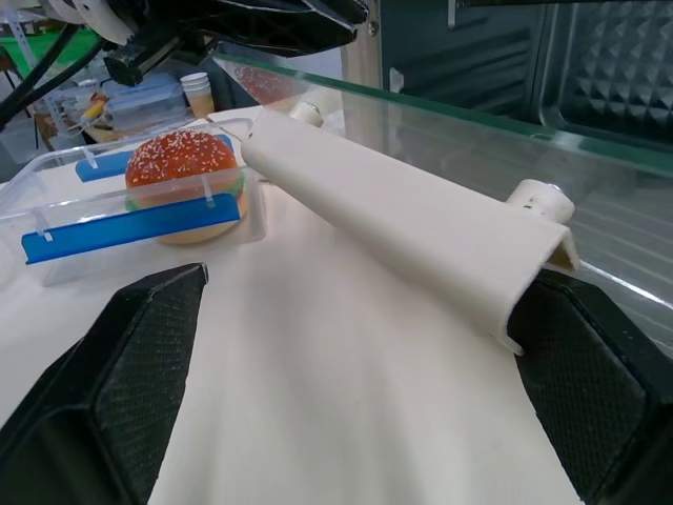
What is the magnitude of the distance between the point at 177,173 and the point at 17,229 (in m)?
0.110

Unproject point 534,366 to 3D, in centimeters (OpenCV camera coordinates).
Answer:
(4.0, 2.3, 8.1)

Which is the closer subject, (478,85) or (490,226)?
(490,226)

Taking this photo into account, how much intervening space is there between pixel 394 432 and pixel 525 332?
118 mm

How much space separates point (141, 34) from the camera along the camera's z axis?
0.173 metres

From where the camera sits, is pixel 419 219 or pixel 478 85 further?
pixel 478 85

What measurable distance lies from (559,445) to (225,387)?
17.3 centimetres

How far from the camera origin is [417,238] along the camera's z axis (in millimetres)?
95

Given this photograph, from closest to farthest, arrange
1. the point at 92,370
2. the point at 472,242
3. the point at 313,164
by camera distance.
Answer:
the point at 92,370 < the point at 472,242 < the point at 313,164

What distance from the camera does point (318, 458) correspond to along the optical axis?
177 mm

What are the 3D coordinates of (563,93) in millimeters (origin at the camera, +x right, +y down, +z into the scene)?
(197, -132, 347)

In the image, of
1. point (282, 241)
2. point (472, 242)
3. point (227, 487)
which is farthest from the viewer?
point (282, 241)

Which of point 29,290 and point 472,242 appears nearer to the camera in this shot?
point 472,242

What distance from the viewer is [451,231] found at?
0.296ft

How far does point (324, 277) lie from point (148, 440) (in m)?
0.214

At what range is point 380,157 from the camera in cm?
11.7

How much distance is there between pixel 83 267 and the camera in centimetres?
32.2

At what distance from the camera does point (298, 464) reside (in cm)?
17.6

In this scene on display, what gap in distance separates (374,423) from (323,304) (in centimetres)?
8.7

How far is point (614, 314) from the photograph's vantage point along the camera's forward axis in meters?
0.066

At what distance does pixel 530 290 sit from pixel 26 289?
35.2 centimetres

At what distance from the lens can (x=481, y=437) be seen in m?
0.174

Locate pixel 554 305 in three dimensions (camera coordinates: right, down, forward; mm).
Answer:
(41, 10, 74)
